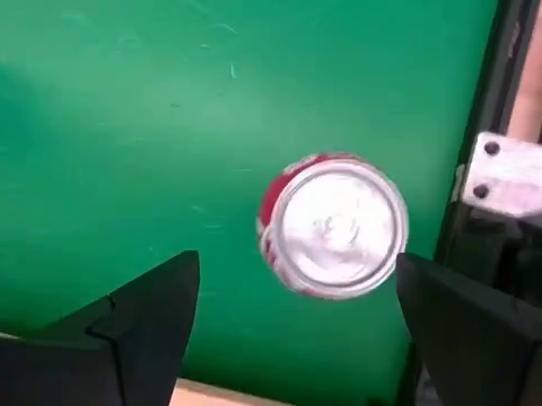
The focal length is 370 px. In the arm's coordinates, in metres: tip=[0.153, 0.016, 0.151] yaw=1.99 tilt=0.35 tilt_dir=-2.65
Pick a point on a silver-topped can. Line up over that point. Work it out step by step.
Silver-topped can: pixel (332, 220)
Going straight down, the gripper lands at: (292, 252)
Offset right in the picture ≈ 0.016 m
Offset up in the picture ≈ 0.013 m
Picture right, in the arm's axes = (cos(yaw), sin(yaw)) = (cos(1.99), sin(1.99)) = (-0.407, 0.913)
Picture up, in the arm's axes = (-sin(yaw), cos(yaw)) = (-0.913, -0.407)
Move = offset right × picture right + offset up × picture up = 0.016 × (-0.407, 0.913) + 0.013 × (-0.913, -0.407) = (-0.018, 0.009) m
Goal = tip + move = (0.153, 0.016) + (-0.018, 0.009) = (0.135, 0.025) m
Distance to move = √((-0.018)² + 0.009²) = 0.02012 m
Lined up already (within 0.02 m)? 0.02012 ≥ 0.02, so no
